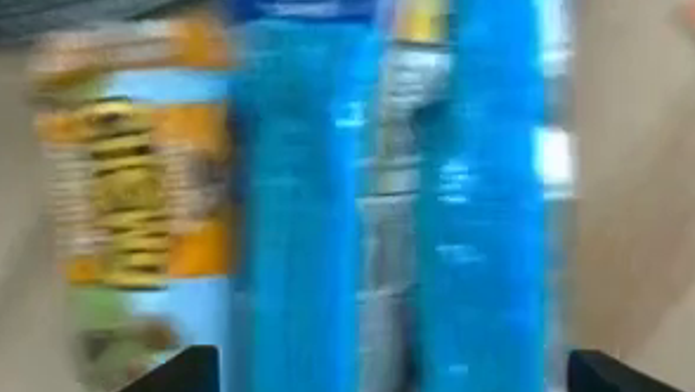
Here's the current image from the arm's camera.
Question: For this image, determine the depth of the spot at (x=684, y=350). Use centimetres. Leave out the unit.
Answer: 18

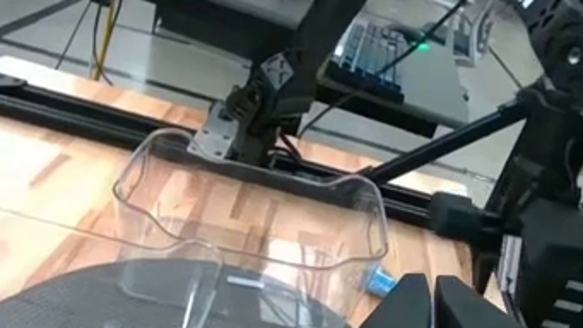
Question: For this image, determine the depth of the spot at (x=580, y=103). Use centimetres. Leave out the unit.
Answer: 45

